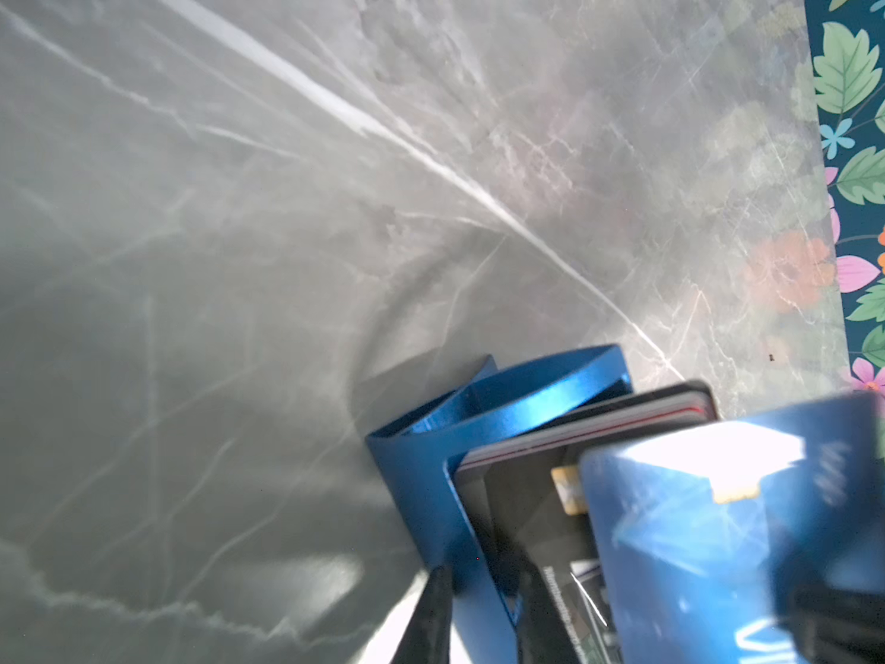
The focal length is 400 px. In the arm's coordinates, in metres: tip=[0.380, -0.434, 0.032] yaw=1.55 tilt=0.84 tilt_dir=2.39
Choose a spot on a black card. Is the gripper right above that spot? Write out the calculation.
Black card: at (526, 512)
Spot straight below the gripper: (485, 589)
Offset right in the image ≈ 0.000 m
Offset up in the image ≈ 0.019 m
Image right, in the arm's axes = (cos(yaw), sin(yaw)) = (cos(1.55), sin(1.55)) = (0.021, 1.000)
Image up, in the arm's axes = (-sin(yaw), cos(yaw)) = (-1.000, 0.021)
Move = offset right × image right + offset up × image up = 0.000 × (0.021, 1.000) + 0.019 × (-1.000, 0.021) = (-0.019, 0.000) m
New position = tip + move = (0.380, -0.434) + (-0.019, 0.000) = (0.361, -0.434) m
Distance to move = √((-0.019)² + 0.000²) = 0.019 m
Lined up (within 0.02 m)? 0.019 < 0.02, so yes
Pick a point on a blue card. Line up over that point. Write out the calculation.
Blue card: at (741, 524)
Spot straight below the gripper: (485, 589)
Offset right in the image ≈ 0.025 m
Offset up in the image ≈ 0.019 m
Image right, in the arm's axes = (cos(yaw), sin(yaw)) = (cos(1.55), sin(1.55)) = (0.021, 1.000)
Image up, in the arm's axes = (-sin(yaw), cos(yaw)) = (-1.000, 0.021)
Move = offset right × image right + offset up × image up = 0.025 × (0.021, 1.000) + 0.019 × (-1.000, 0.021) = (-0.018, 0.025) m
New position = tip + move = (0.380, -0.434) + (-0.018, 0.025) = (0.362, -0.409) m
Distance to move = √((-0.018)² + 0.025²) = 0.031 m
Lined up to begin with (within 0.02 m)? 0.031 ≥ 0.02, so no
